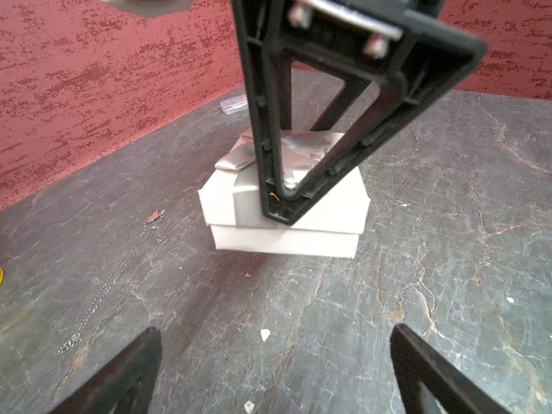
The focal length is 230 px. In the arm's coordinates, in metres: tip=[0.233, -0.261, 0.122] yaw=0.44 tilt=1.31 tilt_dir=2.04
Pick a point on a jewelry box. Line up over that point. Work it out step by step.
Jewelry box: pixel (334, 211)
Where the gripper would land: (292, 402)
Error right in the picture ≈ 0.028 m
Error up in the picture ≈ 0.036 m
Picture right, in the arm's axes = (cos(yaw), sin(yaw)) = (cos(0.44), sin(0.44)) = (0.905, 0.426)
Picture up, in the arm's axes = (-sin(yaw), cos(yaw)) = (-0.426, 0.905)
Move = error right × picture right + error up × picture up = 0.028 × (0.905, 0.426) + 0.036 × (-0.426, 0.905) = (0.010, 0.045) m
Goal = tip + move = (0.233, -0.261) + (0.010, 0.045) = (0.243, -0.216) m
Length of the move = √(0.010² + 0.045²) = 0.046 m
Already lined up (within 0.02 m)? 0.046 ≥ 0.02, so no
